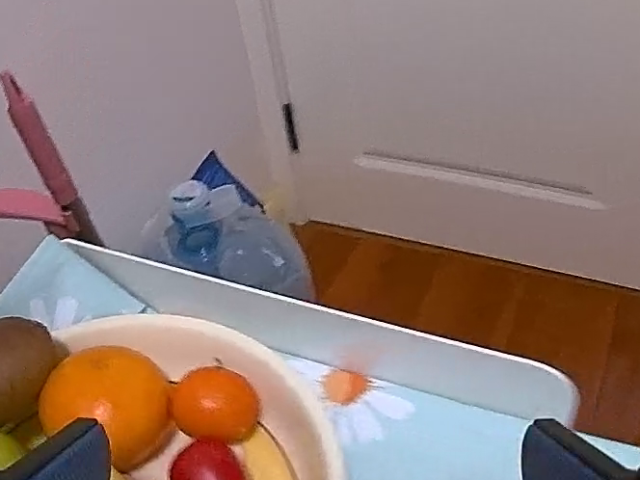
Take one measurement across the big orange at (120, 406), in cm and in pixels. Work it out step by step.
Physical size ≈ 5.7 cm
Edges: (51, 372), (169, 431)
Size in the image = √((169 − 51)² + (431 − 372)²) = 132 px
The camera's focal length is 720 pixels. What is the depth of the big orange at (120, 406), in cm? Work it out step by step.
Depth = focal length × physical size / size in the image = 720 × 5.7 / 132 = 31.1 cm
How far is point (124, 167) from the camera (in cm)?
111.6
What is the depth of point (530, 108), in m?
1.17
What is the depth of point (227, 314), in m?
0.34
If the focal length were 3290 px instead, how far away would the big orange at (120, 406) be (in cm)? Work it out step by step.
Depth = focal length × physical size / size in the image = 3290 × 5.7 / 132 = 142.1 cm
